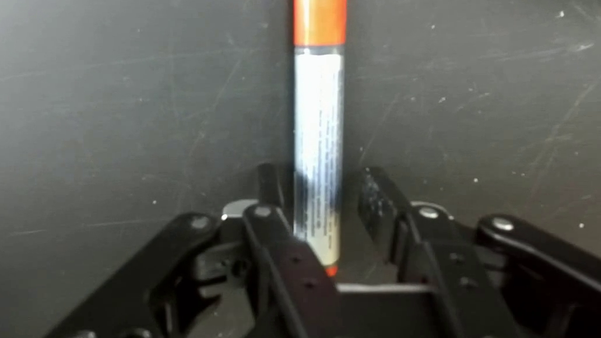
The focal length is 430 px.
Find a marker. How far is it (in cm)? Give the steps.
Position in the image: (317, 109)
Edges: (293, 104), (343, 105)
Apparent span = sqrt((343 - 293)**2 + (105 - 104)**2) = 50 px
Physical span ~ 1.8 cm
Depth = focal length * physical span / apparent span = 430 * 1.8 / 50 = 15.5 cm
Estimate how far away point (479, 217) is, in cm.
18.8
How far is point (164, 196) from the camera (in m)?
0.179
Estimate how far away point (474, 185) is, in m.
0.184
